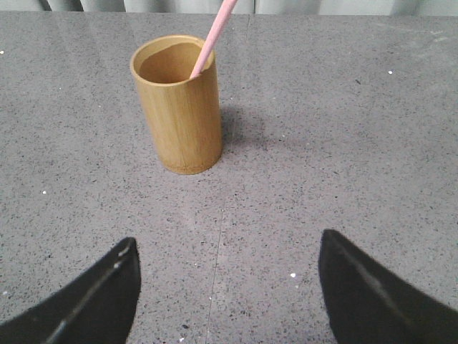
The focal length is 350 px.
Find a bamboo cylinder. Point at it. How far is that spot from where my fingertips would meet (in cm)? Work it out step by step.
Where the fingertips would meet: at (235, 260), depth: about 11.7 cm
Bamboo cylinder: at (180, 105), depth: about 32.3 cm
Ahead = object depth - fingertip depth = 32.3 - 11.7 = 20.6 cm
Right of the fingertips: about -4.5 cm
Down from the fingertips: about -8.5 cm
Straight-line distance = sqrt(ahead^2 + right^2 + down^2) = sqrt(20.6^2 + (-4.5)^2 + (-8.5)^2) = 22.7 cm
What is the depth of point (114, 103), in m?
0.495
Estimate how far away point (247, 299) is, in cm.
31.3
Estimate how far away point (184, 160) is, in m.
0.385
